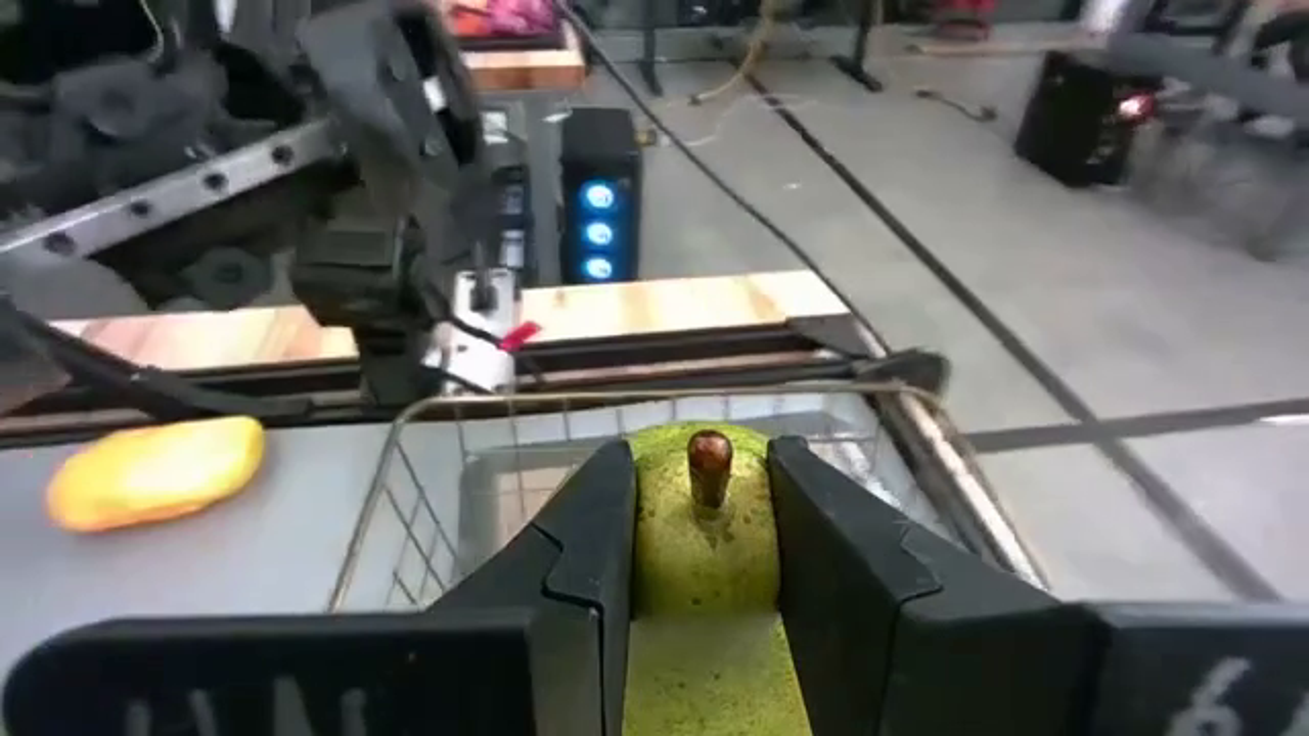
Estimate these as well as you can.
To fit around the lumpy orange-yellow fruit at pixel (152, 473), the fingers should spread 58 mm.
